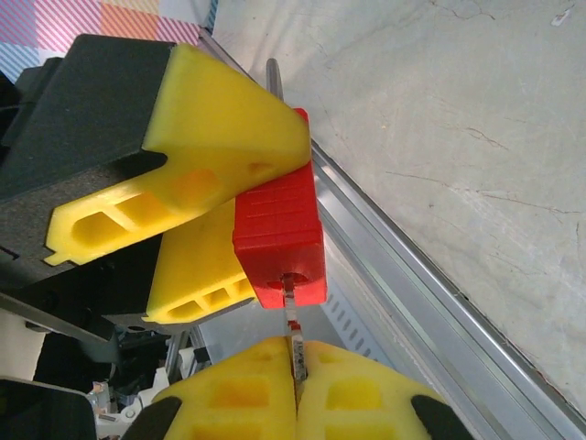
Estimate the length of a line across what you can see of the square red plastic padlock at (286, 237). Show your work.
Physical span ≈ 2.0 cm
Endpoints: (234, 246), (323, 231)
Span in pixels = √((323 - 234)² + (246 - 231)²) = 90 px
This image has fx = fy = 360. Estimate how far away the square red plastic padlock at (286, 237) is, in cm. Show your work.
Distance from the camera = focal length × physical span / span in pixels = 360 × 2.0 / 90 = 8.0 cm
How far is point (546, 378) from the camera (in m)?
0.209
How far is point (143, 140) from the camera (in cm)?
6.9
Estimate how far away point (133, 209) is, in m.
0.082
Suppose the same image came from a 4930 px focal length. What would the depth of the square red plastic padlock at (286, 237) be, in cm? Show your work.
Distance from the camera = focal length × physical span / span in pixels = 4930 × 2.0 / 90 = 109.6 cm
